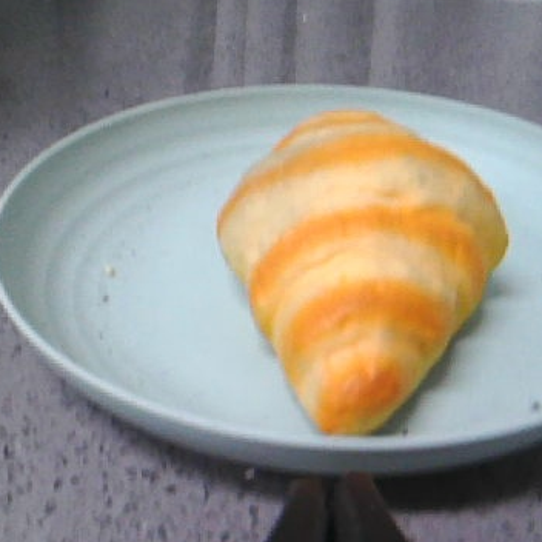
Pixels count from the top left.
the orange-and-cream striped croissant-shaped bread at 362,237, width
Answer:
7.2 cm
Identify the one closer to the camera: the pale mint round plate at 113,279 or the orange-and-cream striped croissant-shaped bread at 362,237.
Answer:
The orange-and-cream striped croissant-shaped bread
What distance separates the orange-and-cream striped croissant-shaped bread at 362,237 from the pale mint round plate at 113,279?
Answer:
8.8 cm
